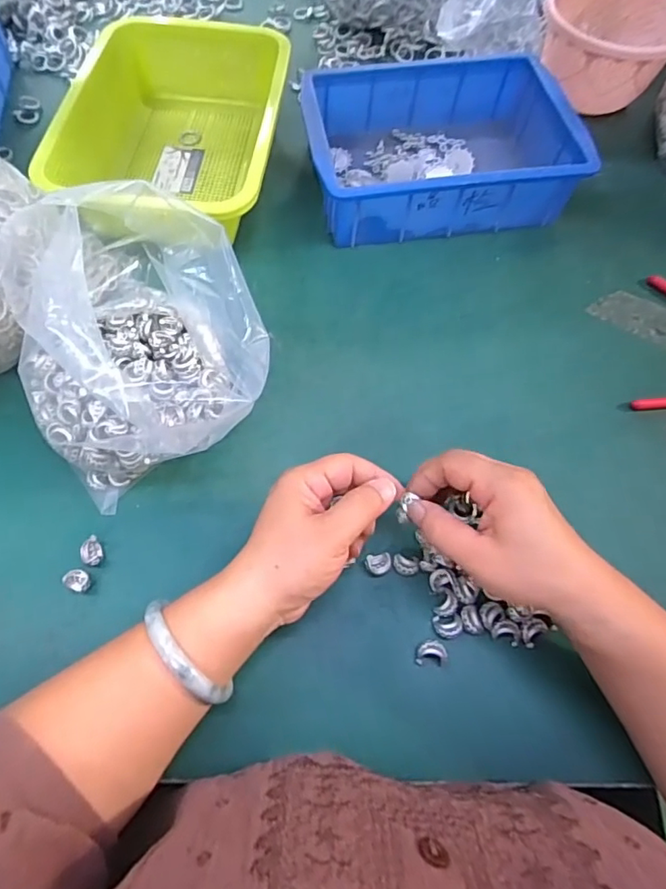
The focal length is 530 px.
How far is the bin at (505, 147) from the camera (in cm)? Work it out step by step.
Opposite edges: (311, 164), (589, 133)
True span ≈ 27.3 cm
Span in the image = √((589 − 311)² + (164 − 133)²) = 280 px
Depth = focal length × true span ÷ span in the image = 530 × 27.3 ÷ 280 = 51.7 cm
